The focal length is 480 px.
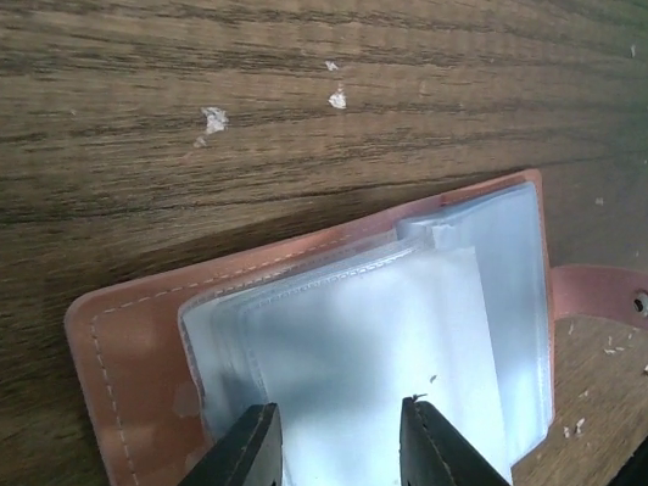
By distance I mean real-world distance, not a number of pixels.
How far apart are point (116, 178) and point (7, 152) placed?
16mm

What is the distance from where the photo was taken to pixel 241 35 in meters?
0.10

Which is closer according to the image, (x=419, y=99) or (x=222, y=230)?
(x=222, y=230)

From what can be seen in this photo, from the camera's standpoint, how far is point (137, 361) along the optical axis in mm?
86

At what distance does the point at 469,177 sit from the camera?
0.15 metres

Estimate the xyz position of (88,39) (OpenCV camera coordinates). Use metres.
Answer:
(-0.039, -0.034, 0.081)

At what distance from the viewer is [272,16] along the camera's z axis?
0.10 m

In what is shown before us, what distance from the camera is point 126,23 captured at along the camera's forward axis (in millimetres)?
84

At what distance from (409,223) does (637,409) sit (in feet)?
0.81

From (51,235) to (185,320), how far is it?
0.084ft

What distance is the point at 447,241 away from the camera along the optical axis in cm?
12.1

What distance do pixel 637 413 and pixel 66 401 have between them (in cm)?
30.8

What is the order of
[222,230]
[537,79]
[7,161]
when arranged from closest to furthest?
1. [7,161]
2. [222,230]
3. [537,79]

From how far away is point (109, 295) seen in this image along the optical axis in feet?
0.27

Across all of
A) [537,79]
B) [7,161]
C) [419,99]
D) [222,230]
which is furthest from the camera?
[537,79]

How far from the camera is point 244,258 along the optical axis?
96 mm

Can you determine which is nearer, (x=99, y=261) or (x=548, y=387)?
(x=99, y=261)

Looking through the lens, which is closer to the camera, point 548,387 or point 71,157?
point 71,157

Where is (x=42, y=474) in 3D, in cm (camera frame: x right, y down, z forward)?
(-4.8, 3.9, 8.0)

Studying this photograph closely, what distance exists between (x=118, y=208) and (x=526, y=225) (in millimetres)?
124

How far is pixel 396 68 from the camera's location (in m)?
0.13

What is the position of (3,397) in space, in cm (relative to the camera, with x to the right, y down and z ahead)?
(-5.1, 2.5, 7.6)

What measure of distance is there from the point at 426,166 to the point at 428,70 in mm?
27
